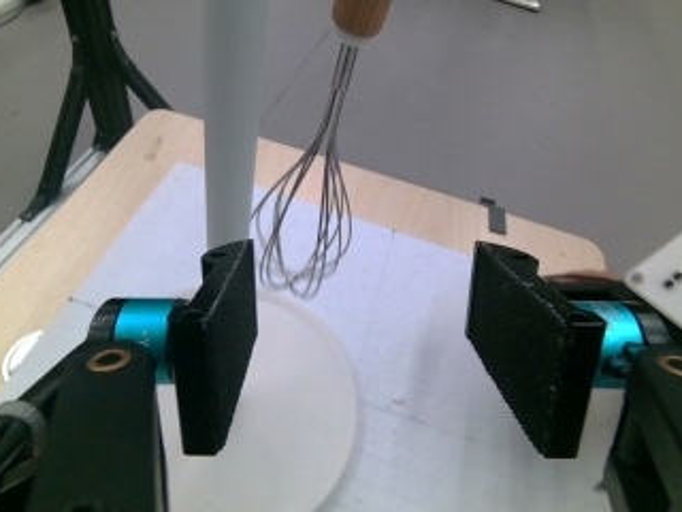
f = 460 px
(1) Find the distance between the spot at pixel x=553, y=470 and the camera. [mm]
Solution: 345 mm
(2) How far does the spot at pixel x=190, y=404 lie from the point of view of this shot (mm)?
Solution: 79 mm
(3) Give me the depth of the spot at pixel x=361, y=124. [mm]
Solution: 1619 mm
